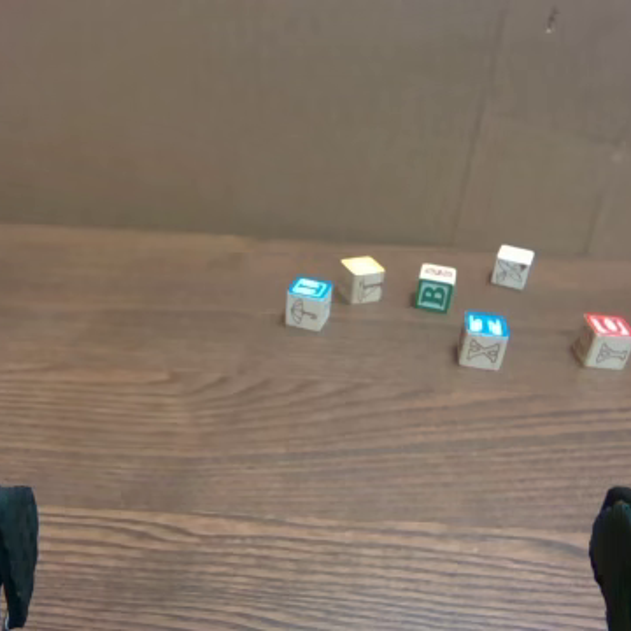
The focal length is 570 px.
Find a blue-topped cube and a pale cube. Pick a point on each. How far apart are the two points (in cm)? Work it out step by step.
Blue-topped cube: at (311, 290), depth ~ 44.8 cm
Pale cube: at (486, 333), depth ~ 40.8 cm
Offset in the image plane ~ 12.9 cm
Depth offset = 44.8 - 40.8 = 4.0 cm
Total distance = sqrt(offset in the image plane**2 + depth offset**2) = sqrt(12.9**2 + 4.0**2) = 13.5 cm
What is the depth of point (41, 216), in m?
0.645
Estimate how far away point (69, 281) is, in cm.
50.6
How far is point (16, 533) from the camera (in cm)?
9.2
